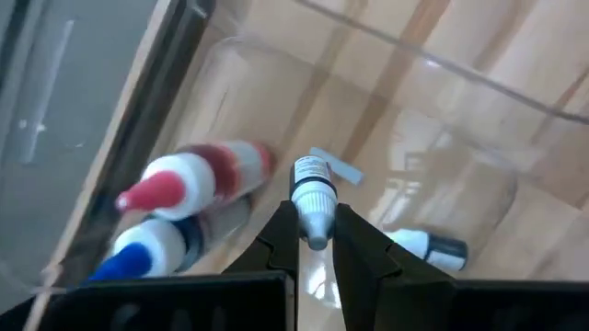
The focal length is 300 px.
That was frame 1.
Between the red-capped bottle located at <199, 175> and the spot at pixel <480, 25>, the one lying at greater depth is the spot at pixel <480, 25>.
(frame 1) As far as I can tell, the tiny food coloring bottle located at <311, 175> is 11.6 centimeters from the camera.
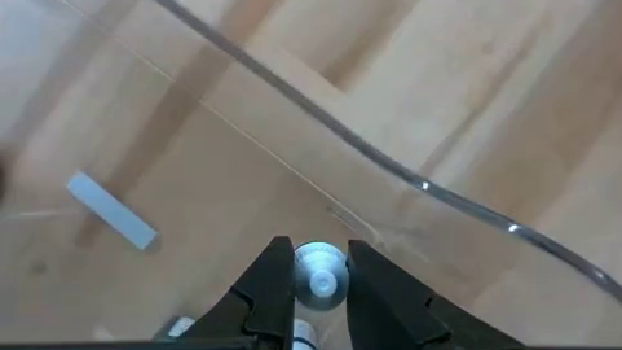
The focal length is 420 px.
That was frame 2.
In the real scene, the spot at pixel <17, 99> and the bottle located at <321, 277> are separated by 15.1 centimeters, point to point.
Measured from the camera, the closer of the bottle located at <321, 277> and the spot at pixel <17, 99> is the bottle located at <321, 277>.
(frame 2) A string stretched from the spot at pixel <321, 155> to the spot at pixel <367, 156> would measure 1.9 centimeters.
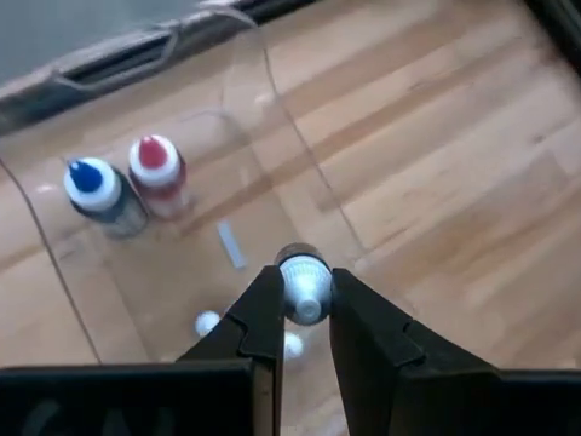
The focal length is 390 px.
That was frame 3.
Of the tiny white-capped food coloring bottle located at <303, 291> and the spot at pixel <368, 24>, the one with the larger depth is the spot at pixel <368, 24>.
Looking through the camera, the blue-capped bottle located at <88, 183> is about 20.9 centimeters away.
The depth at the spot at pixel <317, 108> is 36.8 centimeters.
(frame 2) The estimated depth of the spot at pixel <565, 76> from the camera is 17.2 centimeters.
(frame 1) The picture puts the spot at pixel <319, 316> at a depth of 22.4 centimeters.
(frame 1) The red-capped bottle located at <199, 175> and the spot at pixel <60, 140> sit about 20.4 centimeters from each other.
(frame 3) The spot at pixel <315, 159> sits 35.7 centimeters from the camera.
